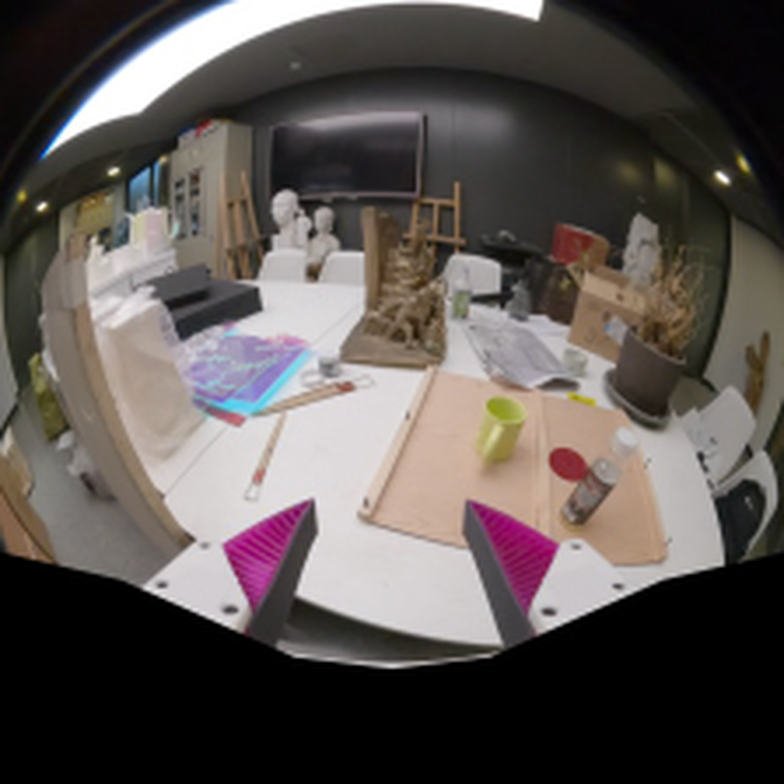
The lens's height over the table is 16.0 inches.
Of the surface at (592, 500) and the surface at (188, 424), the surface at (592, 500) is higher.
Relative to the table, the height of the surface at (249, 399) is 1.3 inches.
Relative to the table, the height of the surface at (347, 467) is 0.0 inches.
